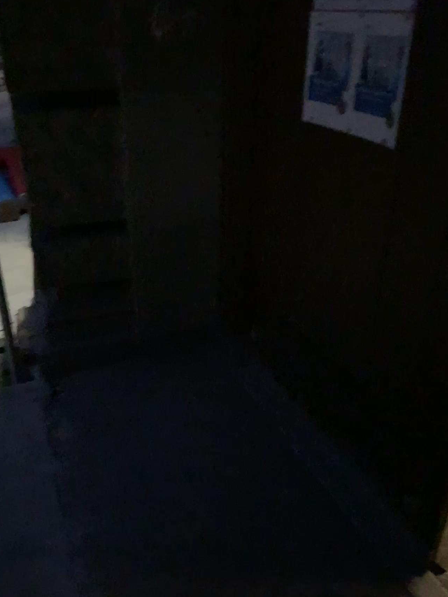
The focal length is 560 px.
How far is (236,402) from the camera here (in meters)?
2.26

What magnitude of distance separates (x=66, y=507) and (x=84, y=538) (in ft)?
0.48

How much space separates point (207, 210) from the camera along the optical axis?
2.31 meters

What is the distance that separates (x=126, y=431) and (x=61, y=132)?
1.14 metres

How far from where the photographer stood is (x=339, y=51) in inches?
60.5

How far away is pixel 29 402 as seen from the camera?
7.43ft

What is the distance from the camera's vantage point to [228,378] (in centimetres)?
240

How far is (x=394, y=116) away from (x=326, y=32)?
0.40 meters

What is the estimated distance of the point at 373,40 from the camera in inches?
54.9

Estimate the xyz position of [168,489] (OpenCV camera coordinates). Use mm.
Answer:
(-183, 629, 1860)

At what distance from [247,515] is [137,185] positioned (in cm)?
126

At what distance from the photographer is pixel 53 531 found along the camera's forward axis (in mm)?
1721

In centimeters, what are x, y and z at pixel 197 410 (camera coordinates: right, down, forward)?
(-10, 44, 222)

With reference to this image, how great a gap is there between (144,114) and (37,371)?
119 cm

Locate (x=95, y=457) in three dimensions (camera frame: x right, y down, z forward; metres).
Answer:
(-0.46, 0.56, 1.99)

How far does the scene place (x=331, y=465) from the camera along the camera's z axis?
1.93 metres

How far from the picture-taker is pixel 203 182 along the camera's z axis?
223 centimetres

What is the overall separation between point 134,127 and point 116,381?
1.05m
